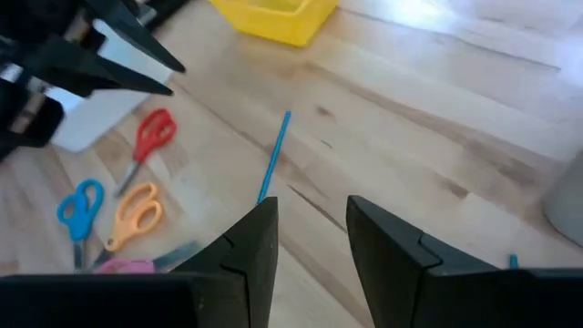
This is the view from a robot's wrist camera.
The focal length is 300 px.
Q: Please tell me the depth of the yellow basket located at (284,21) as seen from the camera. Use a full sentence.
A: The camera is separated from the yellow basket by 33.7 cm.
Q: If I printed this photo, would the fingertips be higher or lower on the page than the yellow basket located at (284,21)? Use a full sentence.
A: The fingertips are lower in the photo.
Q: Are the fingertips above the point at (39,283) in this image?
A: Yes.
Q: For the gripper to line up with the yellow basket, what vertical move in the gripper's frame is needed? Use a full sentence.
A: Relative to where the jaws point in the wrist view, the yellow basket is 8.6 cm up.
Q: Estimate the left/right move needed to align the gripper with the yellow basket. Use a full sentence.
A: Laterally, the yellow basket lies away from the gripper tips by 1.7 cm to the left.
